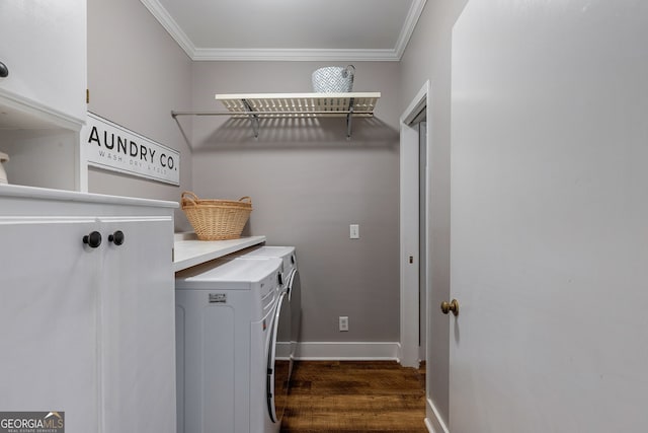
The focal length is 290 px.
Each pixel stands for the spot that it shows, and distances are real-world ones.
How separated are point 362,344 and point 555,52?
7.58 ft

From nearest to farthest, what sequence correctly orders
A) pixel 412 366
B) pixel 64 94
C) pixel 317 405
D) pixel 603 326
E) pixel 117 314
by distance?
pixel 603 326 → pixel 117 314 → pixel 64 94 → pixel 317 405 → pixel 412 366

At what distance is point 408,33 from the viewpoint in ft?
6.68

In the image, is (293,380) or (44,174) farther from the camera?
(293,380)

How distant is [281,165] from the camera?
241 centimetres

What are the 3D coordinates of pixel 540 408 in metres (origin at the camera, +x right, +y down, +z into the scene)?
(0.44, 0.39, 0.59)

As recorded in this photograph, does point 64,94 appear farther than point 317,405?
No

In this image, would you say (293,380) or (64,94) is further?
(293,380)

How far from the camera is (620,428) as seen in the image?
433 millimetres

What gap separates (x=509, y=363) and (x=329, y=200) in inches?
72.1

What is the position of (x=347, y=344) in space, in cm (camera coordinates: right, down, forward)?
(20, 105, 242)

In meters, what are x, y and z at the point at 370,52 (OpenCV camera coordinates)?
(0.37, -1.31, 2.35)

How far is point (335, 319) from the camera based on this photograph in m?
2.44

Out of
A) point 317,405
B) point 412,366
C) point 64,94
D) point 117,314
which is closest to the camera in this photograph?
point 117,314

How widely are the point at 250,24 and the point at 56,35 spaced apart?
1465 millimetres

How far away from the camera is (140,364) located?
2.49 feet

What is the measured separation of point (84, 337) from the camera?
0.59m

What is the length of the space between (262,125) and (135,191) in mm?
1095

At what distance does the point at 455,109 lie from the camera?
1.02 meters

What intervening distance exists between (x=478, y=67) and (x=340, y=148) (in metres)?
1.60

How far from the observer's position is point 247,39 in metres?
2.19

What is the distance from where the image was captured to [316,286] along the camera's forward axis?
2430mm

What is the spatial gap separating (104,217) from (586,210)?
0.95 meters
